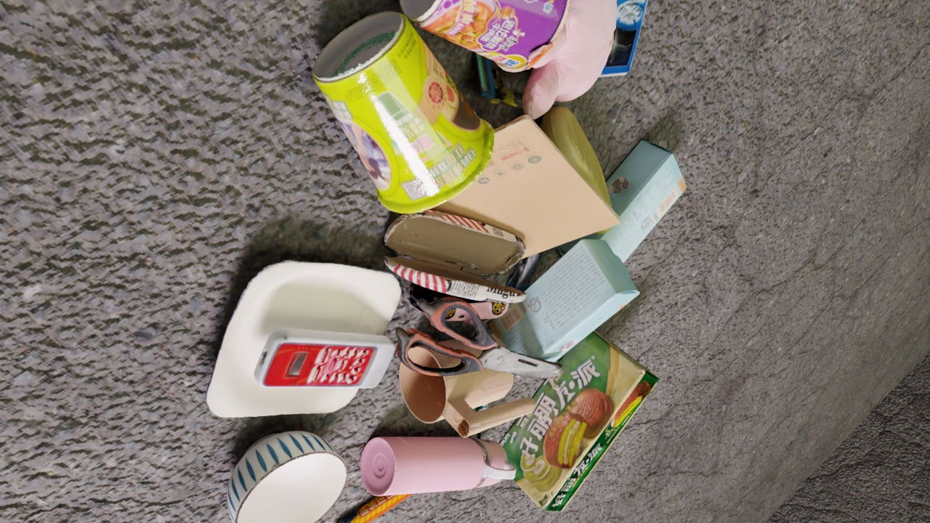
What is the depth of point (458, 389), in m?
0.692
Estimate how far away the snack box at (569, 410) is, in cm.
93.8
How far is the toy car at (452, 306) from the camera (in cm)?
70.9
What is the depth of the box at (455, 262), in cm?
65.5
